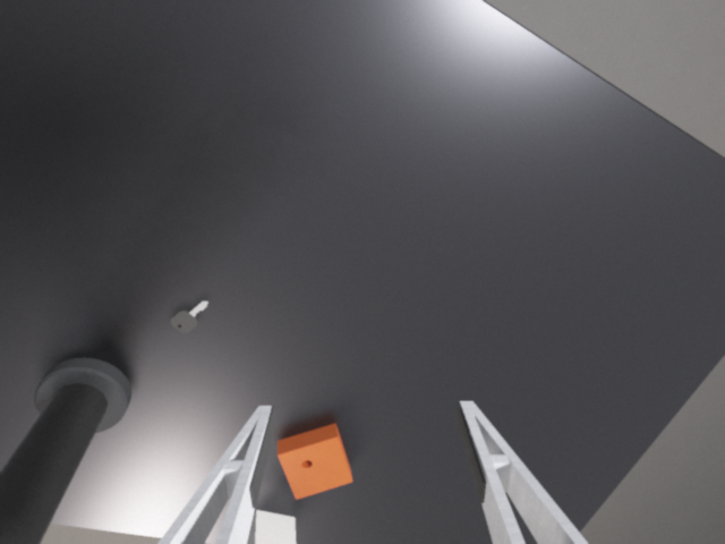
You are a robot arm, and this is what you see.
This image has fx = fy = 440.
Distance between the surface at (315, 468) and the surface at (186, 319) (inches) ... 10.1
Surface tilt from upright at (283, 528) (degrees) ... 0
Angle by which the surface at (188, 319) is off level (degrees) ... 2
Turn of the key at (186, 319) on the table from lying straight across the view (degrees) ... 39
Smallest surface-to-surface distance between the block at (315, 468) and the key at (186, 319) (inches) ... 7.6
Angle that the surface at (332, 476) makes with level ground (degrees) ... 0
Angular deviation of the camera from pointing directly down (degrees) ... 26
